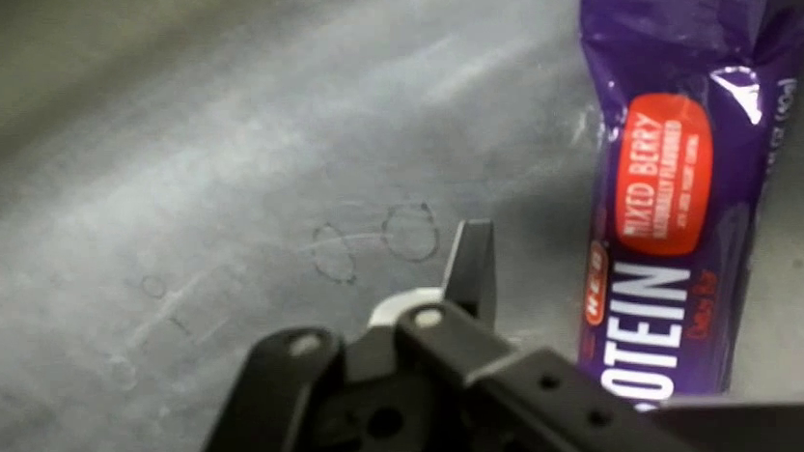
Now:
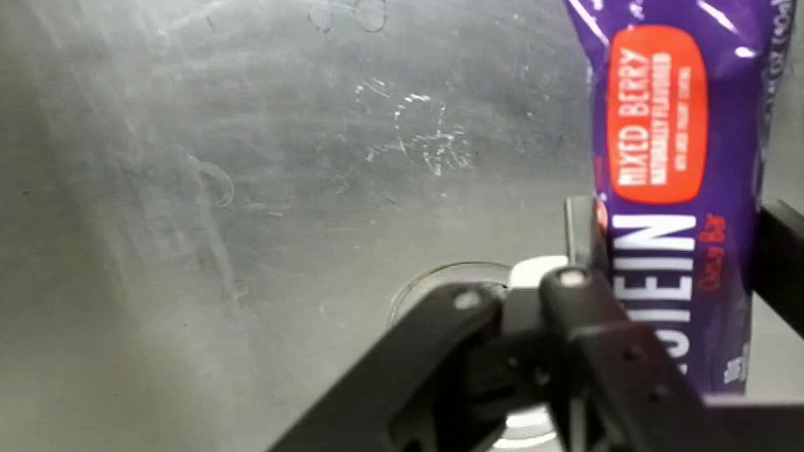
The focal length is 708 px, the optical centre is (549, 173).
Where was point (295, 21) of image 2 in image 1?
[302, 282]
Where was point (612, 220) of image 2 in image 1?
moved
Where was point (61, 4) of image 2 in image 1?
out of view
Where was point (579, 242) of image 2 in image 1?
moved
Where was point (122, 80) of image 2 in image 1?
[87, 442]
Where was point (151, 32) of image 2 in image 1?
[101, 363]
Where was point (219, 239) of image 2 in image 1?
out of view
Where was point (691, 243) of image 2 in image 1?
moved
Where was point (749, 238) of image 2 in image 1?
moved
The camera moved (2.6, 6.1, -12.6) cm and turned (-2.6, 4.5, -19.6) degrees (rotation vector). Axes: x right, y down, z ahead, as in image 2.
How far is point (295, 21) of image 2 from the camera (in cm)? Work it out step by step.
Same point in image 1: (302, 282)
Lens distortion: small
Corrected for the turn = (302, 282) rotated by (2.6, -4.5, 19.6) degrees = (222, 152)
Shift in y = 152 - 21 = 131 px
Pixels from centre = 152 - 173 = -21 px
Depth = (focal length · move down - pixels from centre · move ahead) / shift = (708 · 6.1 - (-21) · (-12.6)) / 131 = (4318.8 - 264.6) / 131 = 4054.2 / 131 = 30.9 cm
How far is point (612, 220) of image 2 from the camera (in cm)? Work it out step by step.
Same point in image 1: it moved, so can't triangulate
Depth ≈ 14.9 cm
